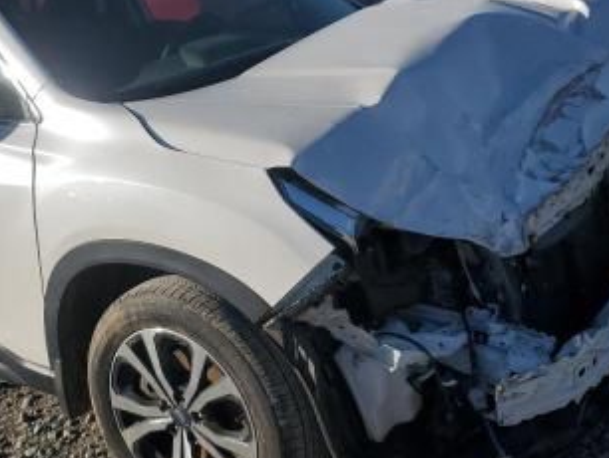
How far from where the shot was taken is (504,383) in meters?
2.69

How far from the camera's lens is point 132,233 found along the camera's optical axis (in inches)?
114

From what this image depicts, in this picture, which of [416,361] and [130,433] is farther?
[130,433]

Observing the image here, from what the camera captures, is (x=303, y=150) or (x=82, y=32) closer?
(x=303, y=150)

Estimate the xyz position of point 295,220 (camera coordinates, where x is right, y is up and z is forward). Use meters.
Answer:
(-0.02, 0.02, 2.63)

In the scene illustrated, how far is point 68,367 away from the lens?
10.7 ft

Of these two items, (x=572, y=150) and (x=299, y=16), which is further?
(x=299, y=16)

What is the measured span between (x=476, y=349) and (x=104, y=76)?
147cm

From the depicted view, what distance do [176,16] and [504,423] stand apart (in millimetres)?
1886

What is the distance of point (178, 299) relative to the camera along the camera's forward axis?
285cm

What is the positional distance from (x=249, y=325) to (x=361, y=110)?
25.9 inches

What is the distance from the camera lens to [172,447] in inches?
125

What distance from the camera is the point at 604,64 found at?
11.6 ft

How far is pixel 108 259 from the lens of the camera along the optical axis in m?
2.97

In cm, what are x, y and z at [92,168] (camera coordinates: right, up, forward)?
(-62, 18, 299)

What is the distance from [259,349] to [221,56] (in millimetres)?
1242

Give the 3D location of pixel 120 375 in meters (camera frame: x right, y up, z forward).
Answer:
(-0.57, -0.45, 3.16)

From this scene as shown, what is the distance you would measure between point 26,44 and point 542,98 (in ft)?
5.30

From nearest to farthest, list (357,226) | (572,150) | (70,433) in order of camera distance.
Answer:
1. (357,226)
2. (572,150)
3. (70,433)

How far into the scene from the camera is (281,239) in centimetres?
264

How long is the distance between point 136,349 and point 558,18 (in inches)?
73.6

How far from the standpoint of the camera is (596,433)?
3438mm

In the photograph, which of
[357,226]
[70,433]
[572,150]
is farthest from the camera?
[70,433]
